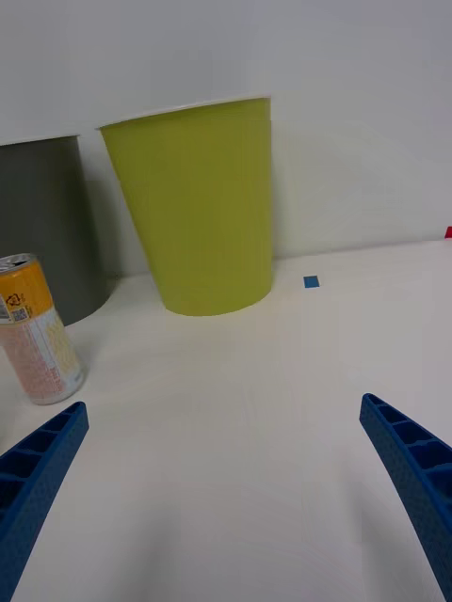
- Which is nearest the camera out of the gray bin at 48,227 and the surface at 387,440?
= surface at 387,440
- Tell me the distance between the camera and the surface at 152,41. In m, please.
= 0.480
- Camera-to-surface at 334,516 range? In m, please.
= 0.211
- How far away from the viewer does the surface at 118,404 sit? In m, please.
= 0.329
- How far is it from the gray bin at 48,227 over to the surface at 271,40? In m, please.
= 0.368
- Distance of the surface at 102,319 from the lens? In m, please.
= 0.496
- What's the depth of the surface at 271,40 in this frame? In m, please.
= 0.470
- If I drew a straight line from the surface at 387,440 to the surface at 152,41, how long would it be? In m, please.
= 0.549
